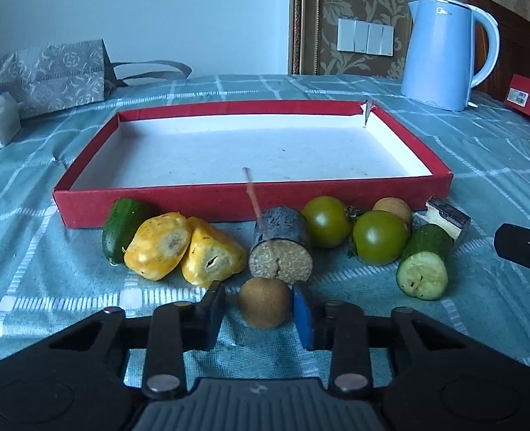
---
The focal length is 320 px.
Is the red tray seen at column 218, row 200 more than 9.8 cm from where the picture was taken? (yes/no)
yes
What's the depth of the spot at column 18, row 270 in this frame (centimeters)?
17.4
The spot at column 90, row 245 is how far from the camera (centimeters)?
20.1
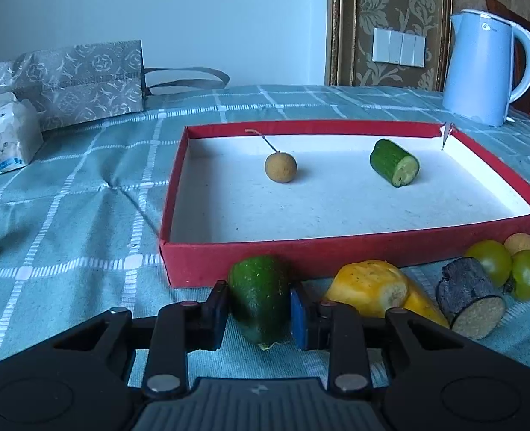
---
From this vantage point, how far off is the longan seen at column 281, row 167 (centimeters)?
26.2
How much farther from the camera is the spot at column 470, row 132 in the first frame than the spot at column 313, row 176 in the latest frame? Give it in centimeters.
15.2
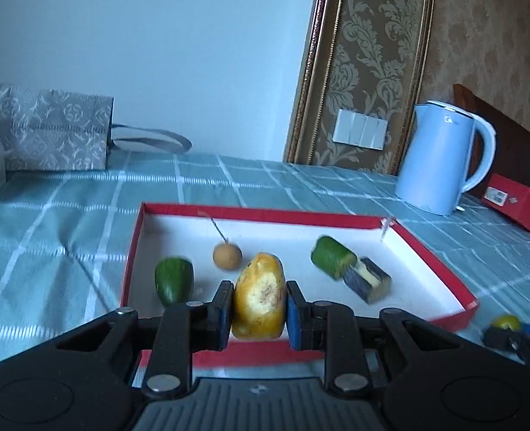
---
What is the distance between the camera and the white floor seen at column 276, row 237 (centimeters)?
36.5
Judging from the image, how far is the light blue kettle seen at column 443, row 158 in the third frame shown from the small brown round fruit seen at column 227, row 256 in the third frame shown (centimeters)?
53.4
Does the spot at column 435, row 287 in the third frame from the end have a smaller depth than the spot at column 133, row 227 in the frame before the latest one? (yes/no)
yes
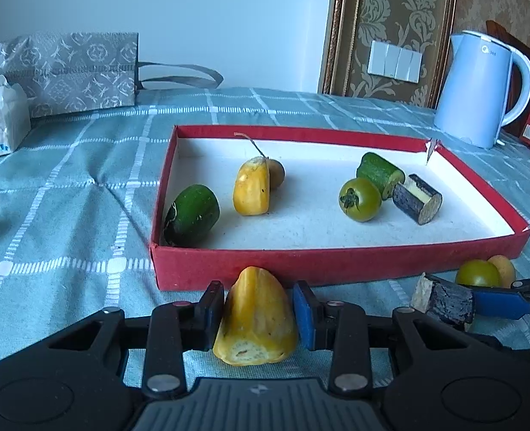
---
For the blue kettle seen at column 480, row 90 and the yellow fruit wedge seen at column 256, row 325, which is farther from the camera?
blue kettle
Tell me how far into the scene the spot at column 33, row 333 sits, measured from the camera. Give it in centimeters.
13.1
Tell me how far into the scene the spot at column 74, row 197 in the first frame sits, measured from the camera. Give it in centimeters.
19.9
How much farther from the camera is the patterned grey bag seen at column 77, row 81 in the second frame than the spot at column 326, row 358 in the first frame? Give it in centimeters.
25.8
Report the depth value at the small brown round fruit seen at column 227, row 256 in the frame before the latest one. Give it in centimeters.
27.9
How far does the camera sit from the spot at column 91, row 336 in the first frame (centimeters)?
8.1
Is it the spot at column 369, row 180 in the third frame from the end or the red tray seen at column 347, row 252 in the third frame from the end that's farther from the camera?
spot at column 369, row 180 in the third frame from the end
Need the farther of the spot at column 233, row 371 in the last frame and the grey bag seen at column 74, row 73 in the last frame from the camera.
grey bag seen at column 74, row 73 in the last frame
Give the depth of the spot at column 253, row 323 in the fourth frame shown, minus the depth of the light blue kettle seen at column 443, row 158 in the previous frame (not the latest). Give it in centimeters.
-46.5
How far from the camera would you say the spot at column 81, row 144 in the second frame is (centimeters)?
37.0
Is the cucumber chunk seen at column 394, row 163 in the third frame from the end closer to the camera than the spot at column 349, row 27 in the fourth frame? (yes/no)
yes
